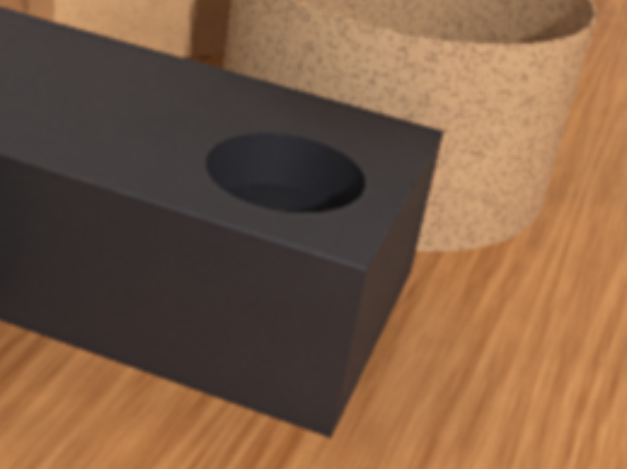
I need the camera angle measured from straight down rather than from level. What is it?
59°
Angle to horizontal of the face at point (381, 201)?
0°
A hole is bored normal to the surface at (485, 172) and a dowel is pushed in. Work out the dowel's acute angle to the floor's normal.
90°
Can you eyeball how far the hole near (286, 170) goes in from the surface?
1.8 cm
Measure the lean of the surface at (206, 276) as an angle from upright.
0°
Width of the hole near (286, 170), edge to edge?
4.6 cm
